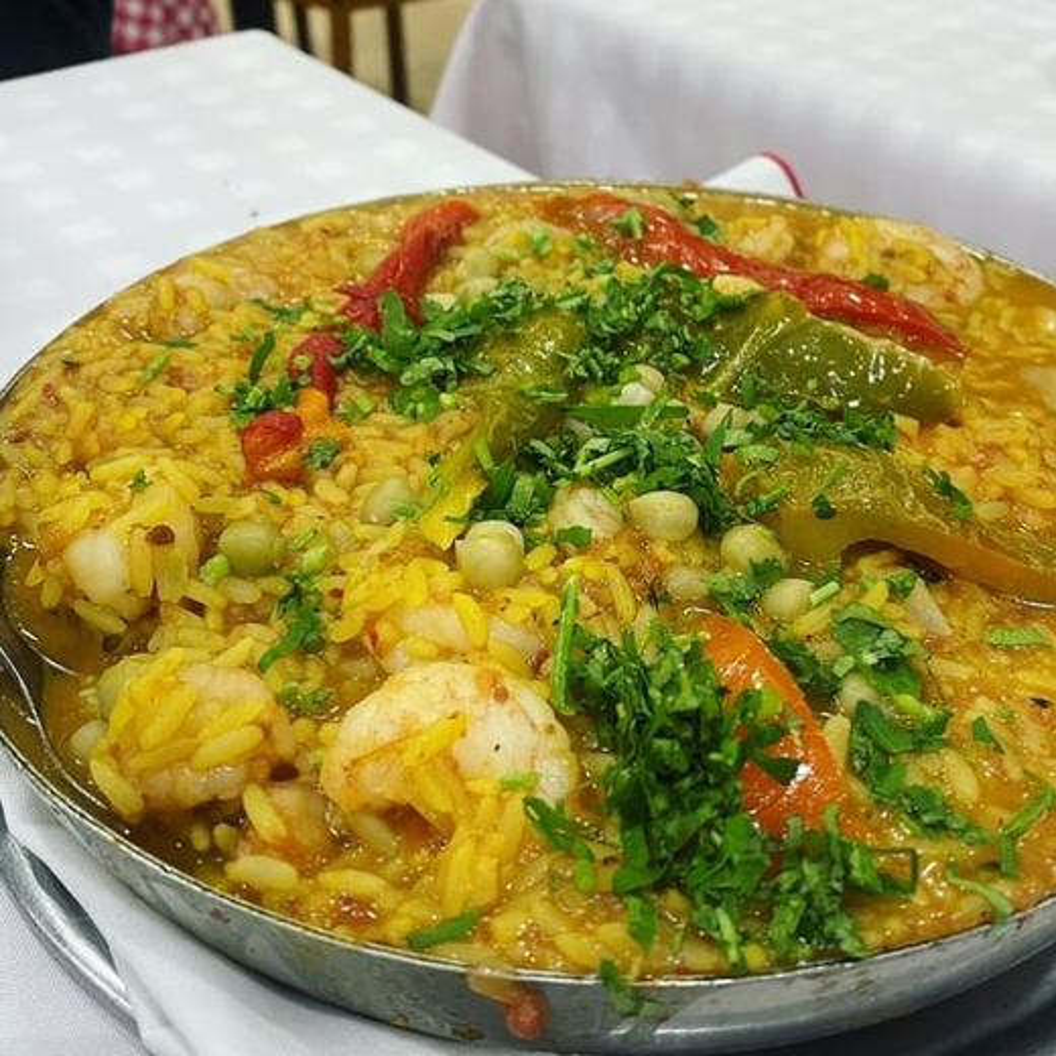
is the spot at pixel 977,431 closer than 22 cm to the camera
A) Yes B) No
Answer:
B
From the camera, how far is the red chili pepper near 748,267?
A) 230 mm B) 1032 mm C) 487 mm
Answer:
C
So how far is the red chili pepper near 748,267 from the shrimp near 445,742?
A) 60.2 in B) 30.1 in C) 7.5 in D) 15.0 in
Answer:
C
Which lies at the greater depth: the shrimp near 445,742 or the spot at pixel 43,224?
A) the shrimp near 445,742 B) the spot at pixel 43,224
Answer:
B
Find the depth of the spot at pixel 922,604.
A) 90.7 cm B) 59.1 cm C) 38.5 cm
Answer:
C
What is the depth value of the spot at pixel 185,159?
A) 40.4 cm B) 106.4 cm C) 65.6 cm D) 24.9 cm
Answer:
C
